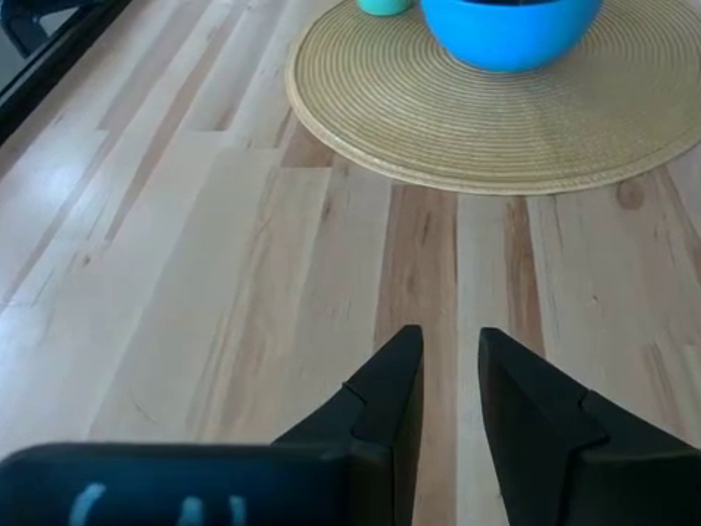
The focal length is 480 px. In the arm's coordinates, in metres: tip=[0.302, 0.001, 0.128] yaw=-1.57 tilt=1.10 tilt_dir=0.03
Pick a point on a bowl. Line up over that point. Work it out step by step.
Bowl: pixel (505, 37)
Going straight down, the gripper lands at: (460, 514)
Gap right in the image ≈ 0.052 m
Gap up in the image ≈ 0.299 m
Image right, in the arm's axes = (cos(yaw), sin(yaw)) = (cos(-1.57), sin(-1.57)) = (0.001, -1.000)
Image up, in the arm's axes = (-sin(yaw), cos(yaw)) = (1.000, 0.001)
Move = gap right * image right + gap up * image up = 0.052 * (0.001, -1.000) + 0.299 * (1.000, 0.001) = (0.299, -0.052) m
New position = tip + move = (0.302, 0.001) + (0.299, -0.052) = (0.601, -0.051) m
Length of the move = sqrt(0.299^2 + (-0.052)^2) = 0.303 m
Already lined up (within 0.02 m)? 0.303 >= 0.02, so no
